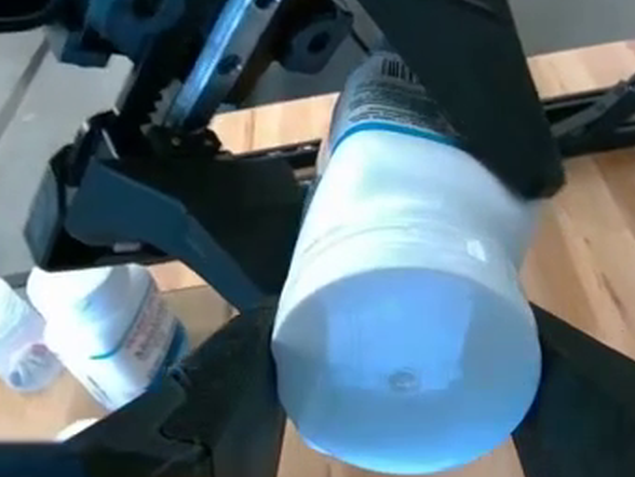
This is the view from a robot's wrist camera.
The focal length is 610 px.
In this picture, how far from the camera is the spot at <274, 332>?
Answer: 8.8 cm
What's the camera's distance to the spot at <282, 185>?
Answer: 17.5 cm
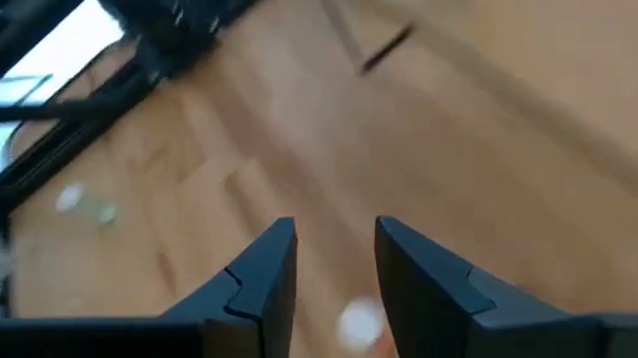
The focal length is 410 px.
In this picture, how far from the camera is the spot at <529, 88>?
Answer: 18.4 cm
What's the camera's distance to the spot at <158, 157>?
Answer: 49.7 cm
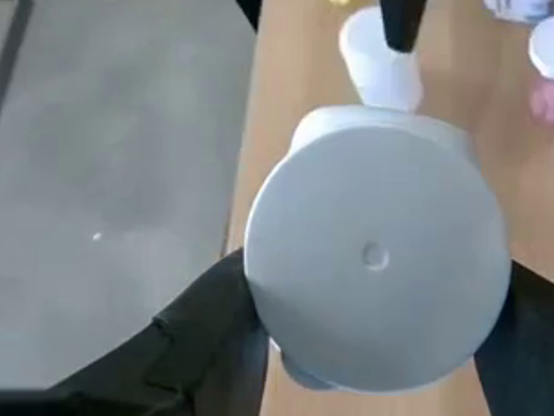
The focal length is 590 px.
In this picture, how far from the camera is the spot at <163, 157>?
Answer: 155.8 cm
What's the camera's distance to the spot at <73, 261>?
Answer: 156.0 cm
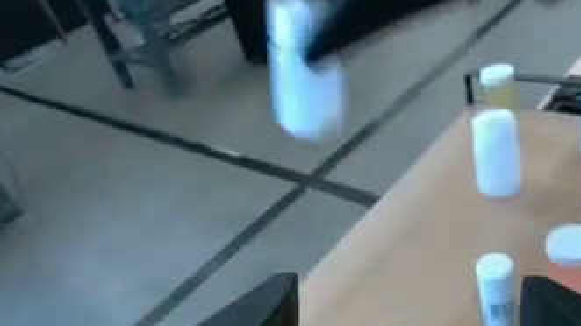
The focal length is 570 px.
In this picture, how far from the camera is the spot at <4, 11>?
Answer: 443.4 cm
What's the camera's distance to the spot at <11, 62>?
Answer: 453.4 cm
